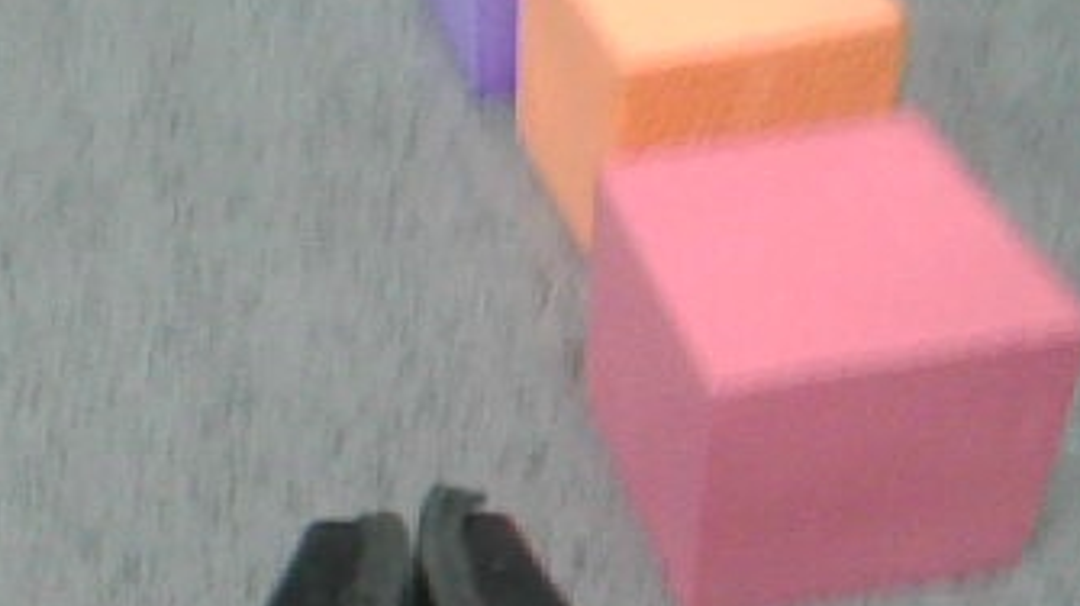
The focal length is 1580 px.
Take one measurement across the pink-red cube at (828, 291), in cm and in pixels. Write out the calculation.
Physical size ≈ 7.8 cm
Opposite edges: (799, 129), (883, 586)
Size in the image = √((883 - 799)² + (586 - 129)²) = 465 px
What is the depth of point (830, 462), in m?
0.243
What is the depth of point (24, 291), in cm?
34.1
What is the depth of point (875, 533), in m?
0.257
